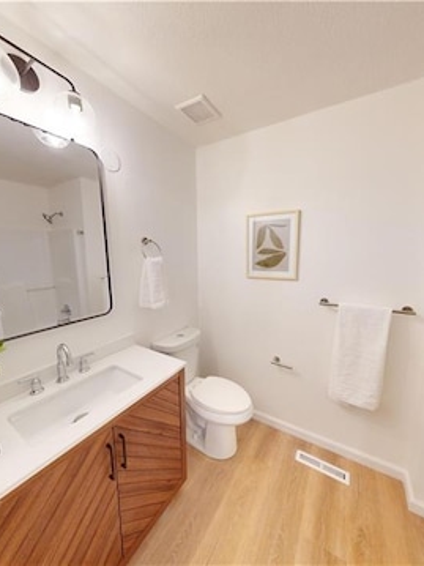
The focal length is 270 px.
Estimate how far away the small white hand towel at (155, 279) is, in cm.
156.6
